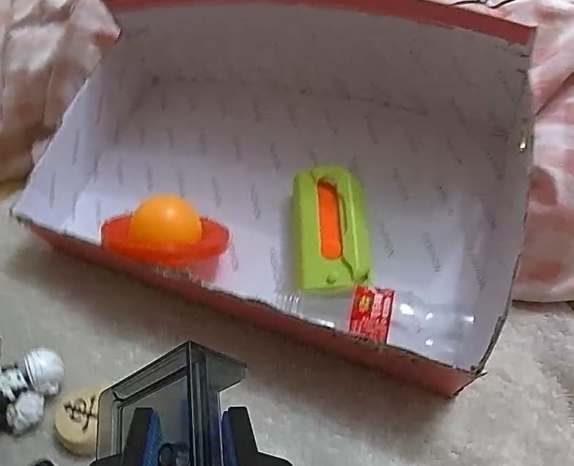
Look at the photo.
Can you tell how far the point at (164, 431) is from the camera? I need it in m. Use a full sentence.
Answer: In camera coordinates, the point at (164, 431) has a depth of 0.112m.
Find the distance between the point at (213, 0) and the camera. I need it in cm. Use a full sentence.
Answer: From the viewpoint of this photo, the point at (213, 0) is 25.5cm away.
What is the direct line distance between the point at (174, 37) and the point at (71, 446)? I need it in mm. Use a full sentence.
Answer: Going straight from the point at (174, 37) to the point at (71, 446) covers 273mm.
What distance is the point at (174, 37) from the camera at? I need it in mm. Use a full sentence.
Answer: Measured from the camera, the point at (174, 37) is 298mm away.
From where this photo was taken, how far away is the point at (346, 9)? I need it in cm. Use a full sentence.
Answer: The estimated depth of the point at (346, 9) from the camera is 23.0cm.
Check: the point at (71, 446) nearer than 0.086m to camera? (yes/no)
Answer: no
